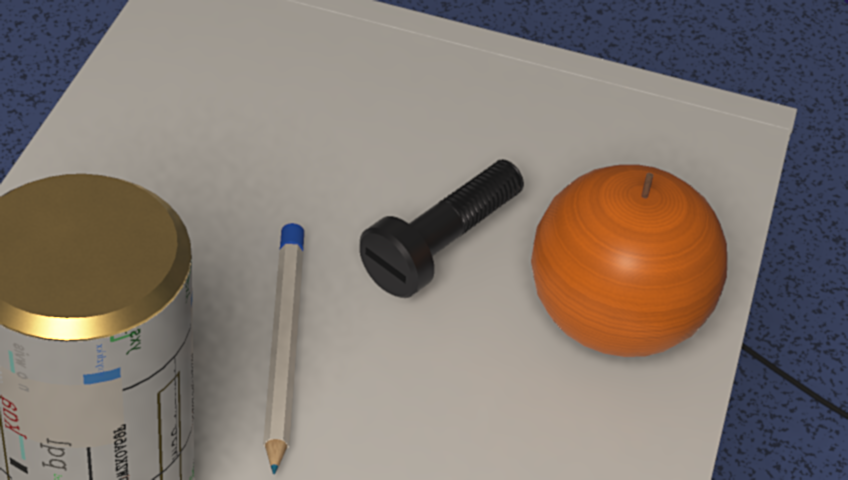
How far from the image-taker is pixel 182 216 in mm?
689

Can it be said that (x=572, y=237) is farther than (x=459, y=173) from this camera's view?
No

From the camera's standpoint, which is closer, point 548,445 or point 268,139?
point 548,445

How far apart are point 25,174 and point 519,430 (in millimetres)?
224

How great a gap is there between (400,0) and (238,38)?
0.55 m

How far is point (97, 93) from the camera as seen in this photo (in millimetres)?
735

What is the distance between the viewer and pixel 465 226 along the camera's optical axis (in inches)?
26.68

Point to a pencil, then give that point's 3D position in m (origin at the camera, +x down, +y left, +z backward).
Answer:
(284, 345), at (0.038, 0.050, -0.637)

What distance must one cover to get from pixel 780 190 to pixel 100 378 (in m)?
0.78

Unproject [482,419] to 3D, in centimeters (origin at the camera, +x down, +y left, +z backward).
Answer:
(6.4, -2.1, -63.2)

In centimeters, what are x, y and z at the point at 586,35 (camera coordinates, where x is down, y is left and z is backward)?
(-15.0, -12.0, -130.1)

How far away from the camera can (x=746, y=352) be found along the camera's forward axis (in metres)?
1.09

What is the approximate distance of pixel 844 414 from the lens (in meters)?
1.06

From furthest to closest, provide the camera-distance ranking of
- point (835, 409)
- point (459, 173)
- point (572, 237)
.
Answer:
1. point (835, 409)
2. point (459, 173)
3. point (572, 237)

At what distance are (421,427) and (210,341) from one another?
0.09 meters

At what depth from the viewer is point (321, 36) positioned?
2.537ft

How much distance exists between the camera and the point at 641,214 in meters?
0.62

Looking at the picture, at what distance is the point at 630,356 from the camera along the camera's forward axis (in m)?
0.64
